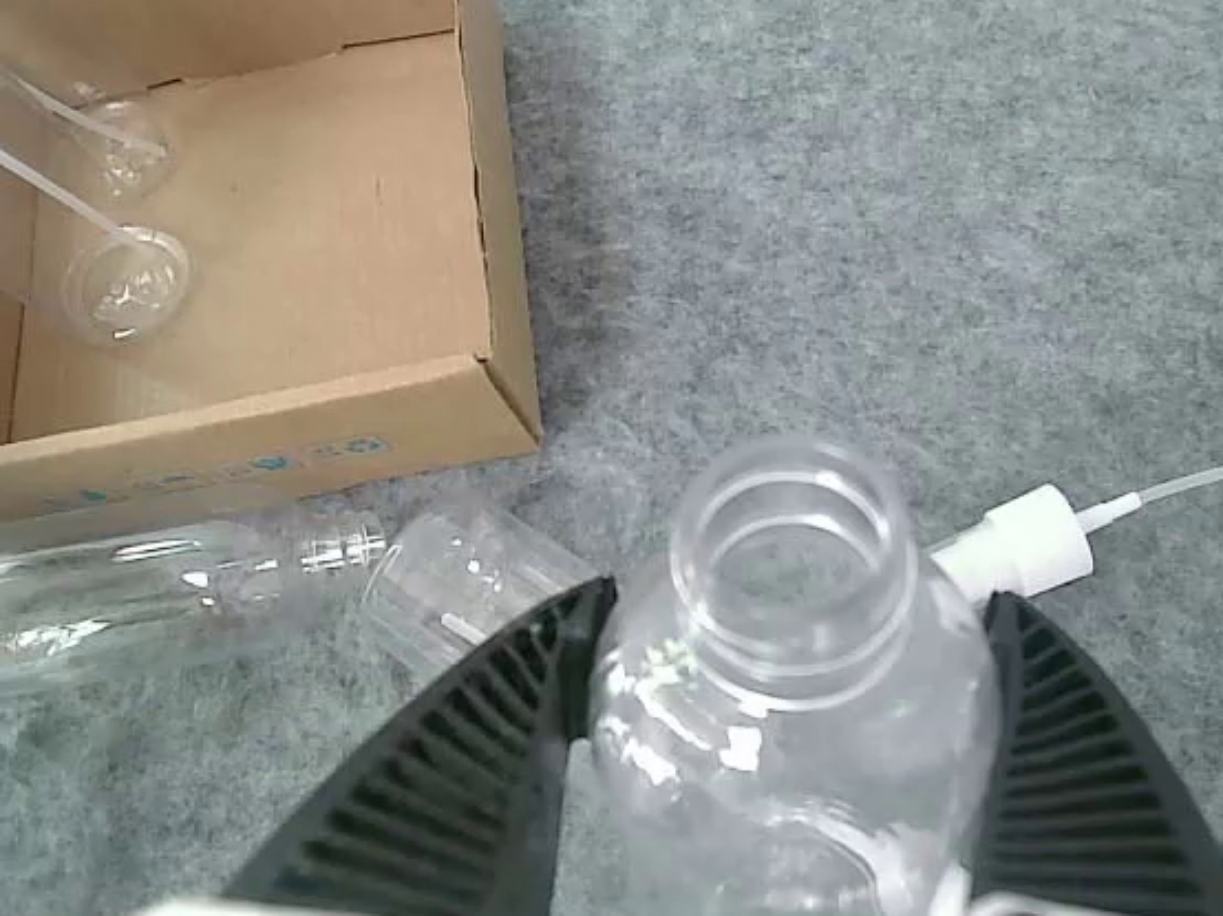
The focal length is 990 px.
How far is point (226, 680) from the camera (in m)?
0.26
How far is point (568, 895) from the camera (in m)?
0.23
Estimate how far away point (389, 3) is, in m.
0.32
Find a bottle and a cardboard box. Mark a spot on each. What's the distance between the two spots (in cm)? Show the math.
Bottle: at (791, 722), depth ~ 10.7 cm
Cardboard box: at (345, 347), depth ~ 30.2 cm
Gap in the image plane ~ 13.7 cm
Depth gap = 30.2 - 10.7 = 19.5 cm
Straight-line distance = sqrt(gap in the image plane**2 + depth gap**2) = sqrt(13.7**2 + 19.5**2) = 23.8 cm
